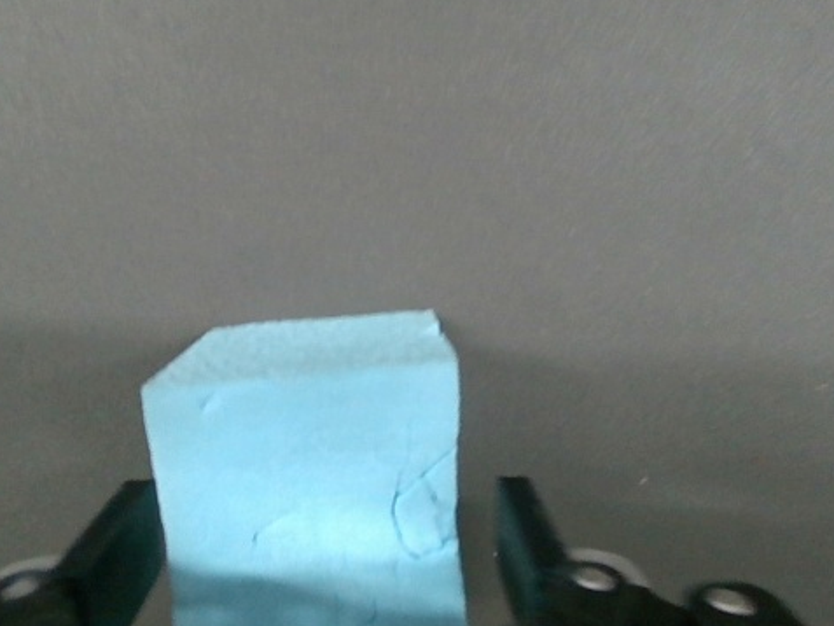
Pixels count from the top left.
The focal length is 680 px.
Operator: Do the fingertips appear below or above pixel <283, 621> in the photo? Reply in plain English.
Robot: In the photo, the fingertips are above pixel <283, 621>.
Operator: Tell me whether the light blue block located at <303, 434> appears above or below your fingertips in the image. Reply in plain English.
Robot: In the image, the light blue block located at <303, 434> is above the fingertips.
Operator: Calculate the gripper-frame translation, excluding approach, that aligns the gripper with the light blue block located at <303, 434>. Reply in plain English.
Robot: Translate 3 mm to the left and 34 mm up.
